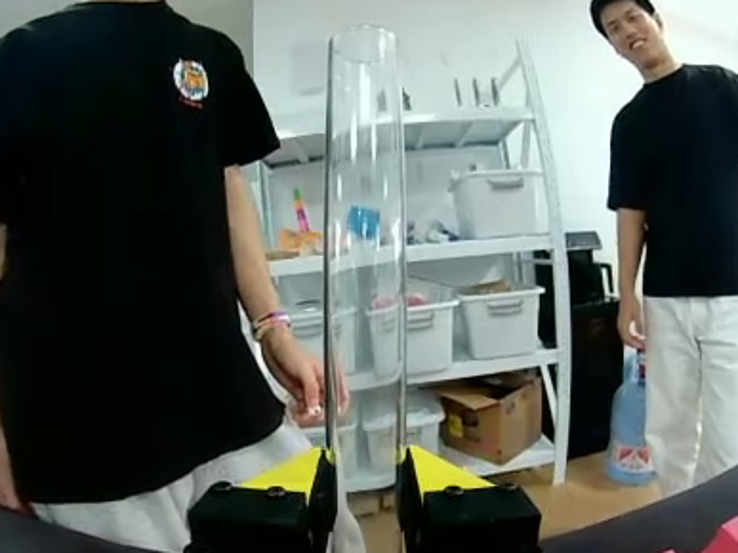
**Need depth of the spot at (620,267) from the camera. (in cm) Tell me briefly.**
Estimated at 96.1 centimetres.

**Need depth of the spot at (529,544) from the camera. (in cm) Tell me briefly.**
Estimated at 6.4 centimetres.

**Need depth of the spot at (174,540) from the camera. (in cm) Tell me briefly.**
Estimated at 31.9 centimetres.

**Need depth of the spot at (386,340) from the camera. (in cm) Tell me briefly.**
Estimated at 10.2 centimetres.

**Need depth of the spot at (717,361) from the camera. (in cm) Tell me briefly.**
Estimated at 66.4 centimetres.

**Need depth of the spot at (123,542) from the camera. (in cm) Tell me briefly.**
Estimated at 28.0 centimetres.

